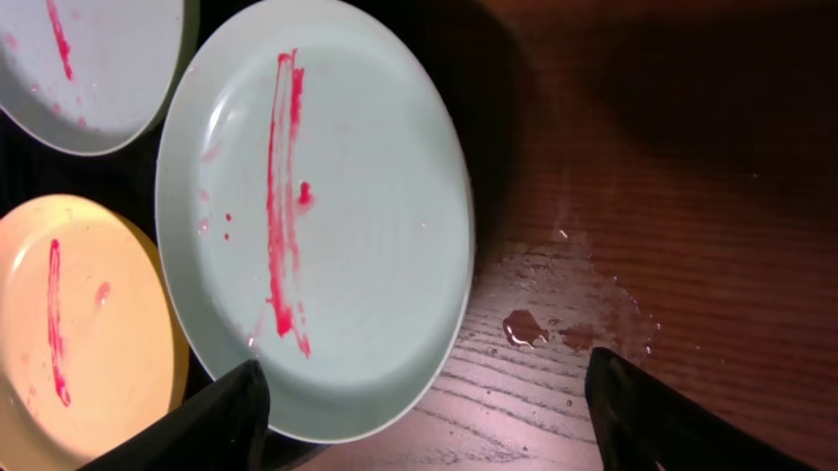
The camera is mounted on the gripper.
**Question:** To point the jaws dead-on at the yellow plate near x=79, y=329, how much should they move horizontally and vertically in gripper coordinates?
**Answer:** left 8.6 inches, down 3.8 inches

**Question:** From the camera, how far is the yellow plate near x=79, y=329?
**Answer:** about 10.7 inches

